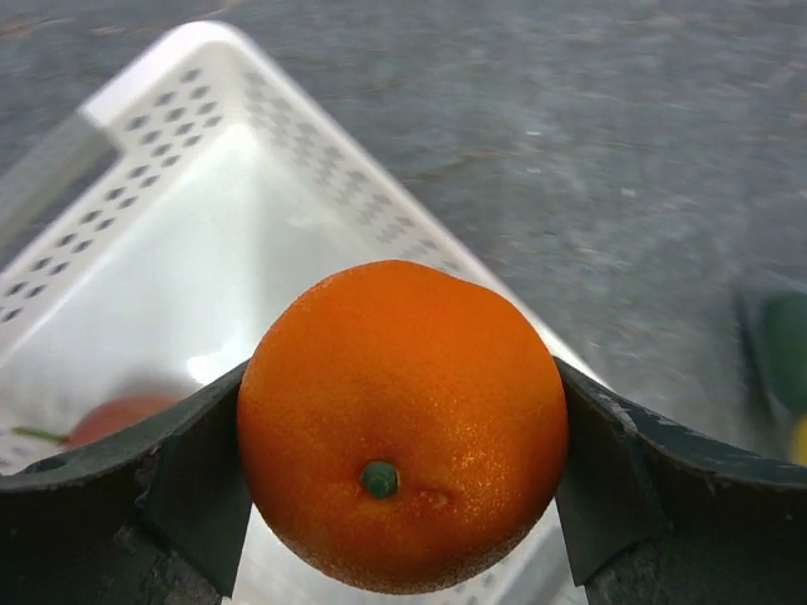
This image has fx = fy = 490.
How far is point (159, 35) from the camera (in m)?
0.27
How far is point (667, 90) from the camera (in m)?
0.34
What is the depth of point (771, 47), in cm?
36.7
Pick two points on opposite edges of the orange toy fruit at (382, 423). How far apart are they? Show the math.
Actual size ≈ 7.0 cm
Endpoints: (245, 373), (556, 487)
Apparent size = sqrt((556 - 245)^2 + (487 - 373)^2) = 331 px
